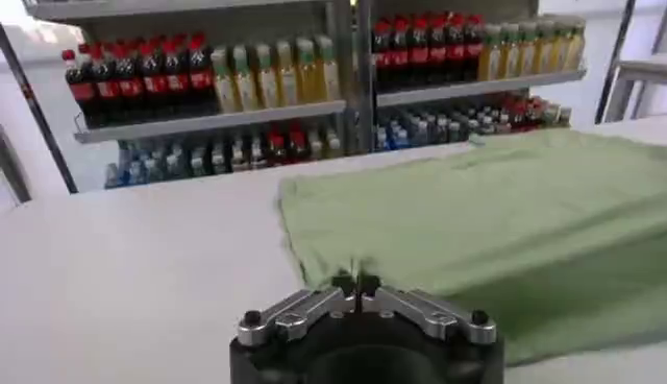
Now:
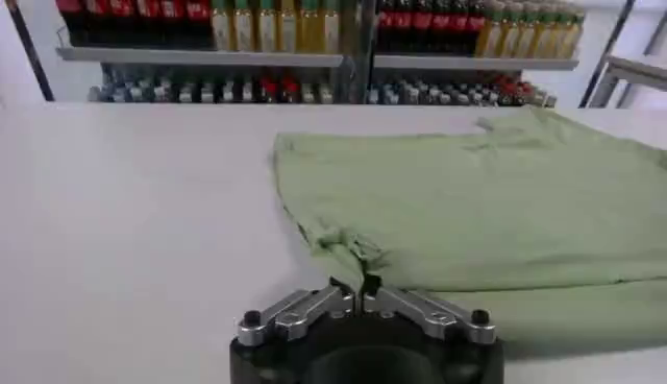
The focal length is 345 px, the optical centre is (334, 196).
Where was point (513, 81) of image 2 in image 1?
[521, 99]
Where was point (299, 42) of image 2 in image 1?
[301, 94]
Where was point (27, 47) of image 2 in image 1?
[47, 137]
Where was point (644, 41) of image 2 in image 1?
[651, 40]
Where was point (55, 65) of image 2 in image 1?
[74, 149]
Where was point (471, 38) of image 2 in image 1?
[471, 64]
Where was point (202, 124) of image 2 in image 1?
[205, 198]
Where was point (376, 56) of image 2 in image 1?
[379, 96]
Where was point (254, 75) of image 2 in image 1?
[262, 131]
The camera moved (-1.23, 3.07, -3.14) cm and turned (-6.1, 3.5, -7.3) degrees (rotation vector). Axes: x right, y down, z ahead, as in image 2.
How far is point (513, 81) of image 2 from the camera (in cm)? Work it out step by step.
In image 1: (521, 99)
Lens distortion: small
With the camera's turn undone = (521, 99) rotated by (6.1, -3.5, 7.3) degrees = (513, 86)
Disparity in y = 86 - 81 = 5 px, too small to triangulate
Estimated depth: about 152.2 cm
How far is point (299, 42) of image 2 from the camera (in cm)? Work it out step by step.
In image 1: (301, 94)
Lens distortion: small
With the camera's turn undone = (301, 94) rotated by (6.1, -3.5, 7.3) degrees = (294, 47)
Disparity in x = 294 - 299 = -5 px, too small to triangulate
Estimated depth: about 118.9 cm
